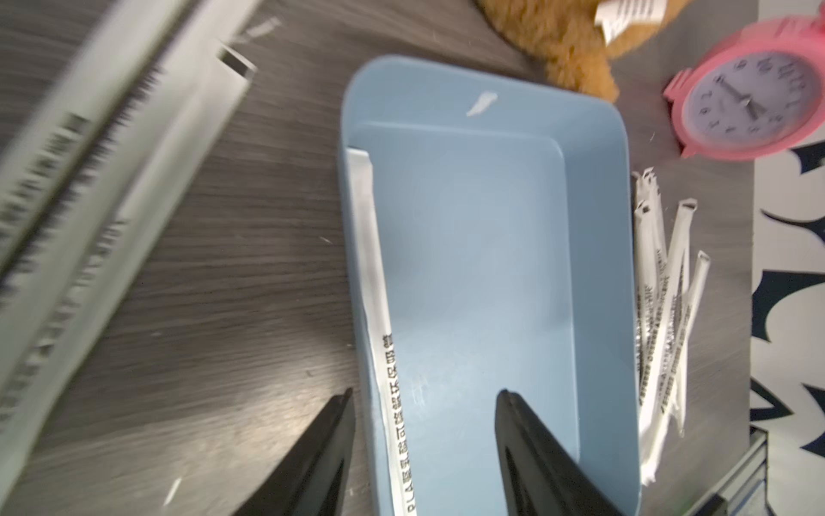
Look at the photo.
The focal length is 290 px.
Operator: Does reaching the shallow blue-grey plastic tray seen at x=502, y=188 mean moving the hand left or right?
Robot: right
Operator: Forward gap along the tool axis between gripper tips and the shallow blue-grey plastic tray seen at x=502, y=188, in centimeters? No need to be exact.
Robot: approx. 12 cm
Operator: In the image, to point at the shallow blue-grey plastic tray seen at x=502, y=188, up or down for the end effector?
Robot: up
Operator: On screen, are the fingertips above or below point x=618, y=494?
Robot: above
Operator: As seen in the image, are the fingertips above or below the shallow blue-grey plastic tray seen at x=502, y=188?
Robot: below
